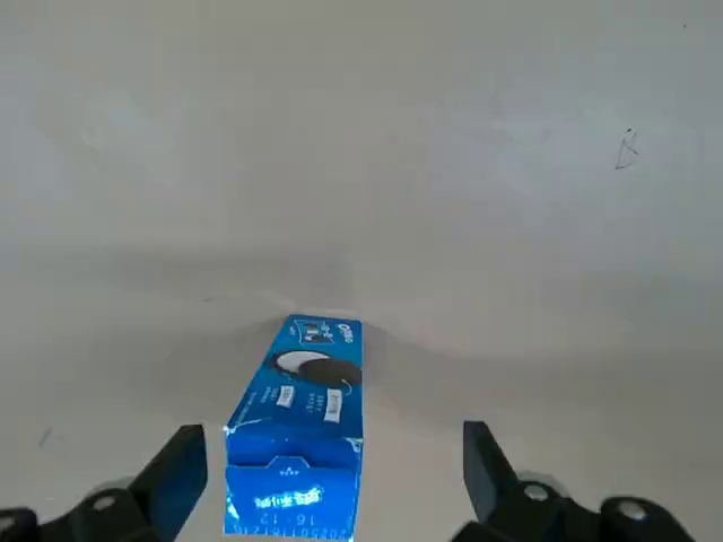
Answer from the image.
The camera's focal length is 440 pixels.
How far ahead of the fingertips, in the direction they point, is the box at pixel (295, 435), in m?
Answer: 0.031 m
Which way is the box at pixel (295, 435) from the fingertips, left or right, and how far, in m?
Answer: left by 0.021 m
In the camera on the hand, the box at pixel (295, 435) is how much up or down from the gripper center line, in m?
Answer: down by 0.019 m
